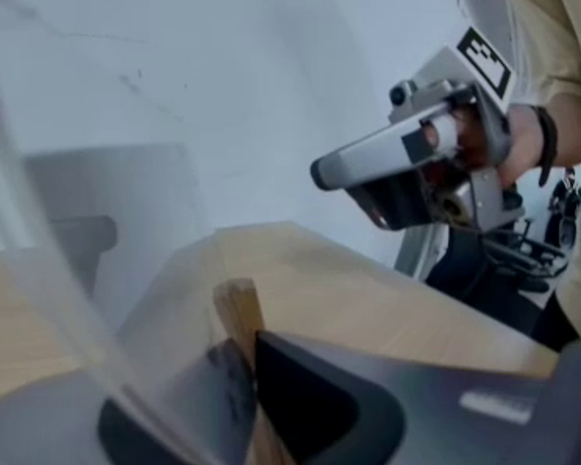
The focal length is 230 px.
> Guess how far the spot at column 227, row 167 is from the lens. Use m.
I'd say 0.389 m.
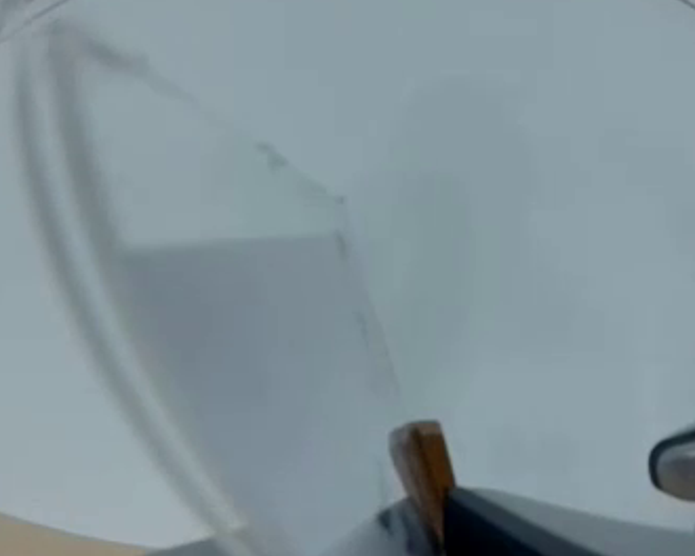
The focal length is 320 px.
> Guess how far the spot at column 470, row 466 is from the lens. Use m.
I'd say 0.418 m.
